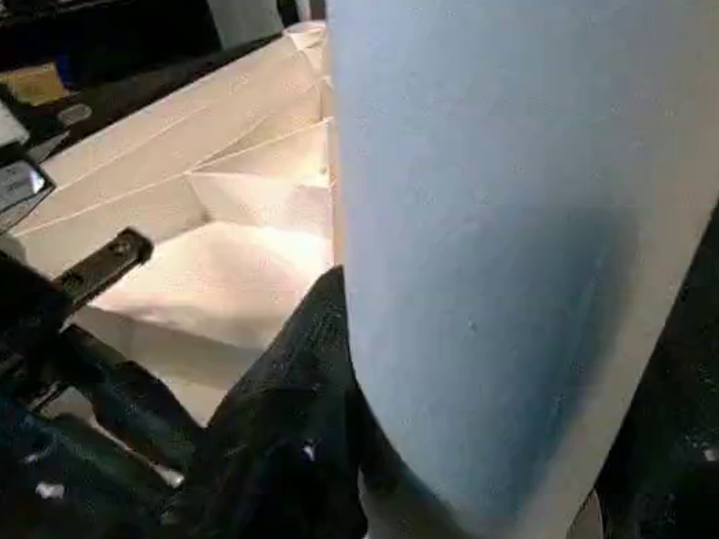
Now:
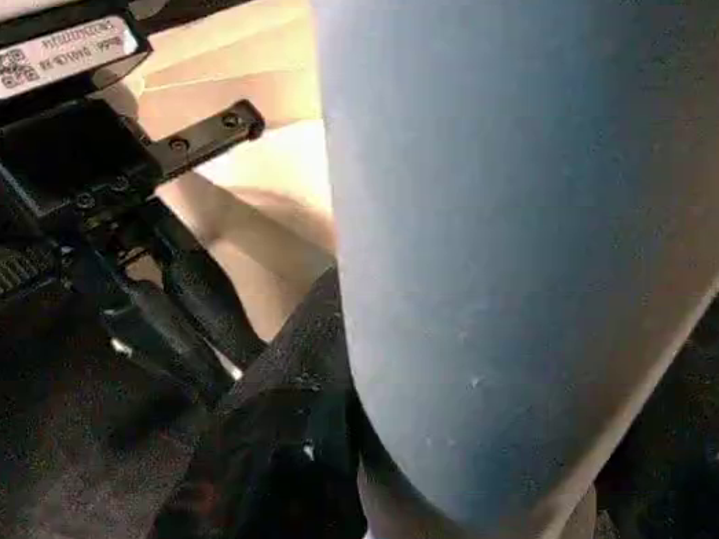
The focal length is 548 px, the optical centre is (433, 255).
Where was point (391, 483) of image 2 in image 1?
on the gripper
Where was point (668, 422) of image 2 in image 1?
on the gripper
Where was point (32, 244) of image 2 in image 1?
out of view
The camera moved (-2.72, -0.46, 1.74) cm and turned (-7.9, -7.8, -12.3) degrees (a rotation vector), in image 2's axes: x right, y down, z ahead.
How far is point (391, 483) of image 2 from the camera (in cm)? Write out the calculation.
Same point in image 1: it moves with the camera, so can't triangulate
Depth by eye ≈ 7.8 cm
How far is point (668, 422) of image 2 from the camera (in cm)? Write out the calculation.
Same point in image 1: it moves with the camera, so can't triangulate
Depth by eye ≈ 6.9 cm
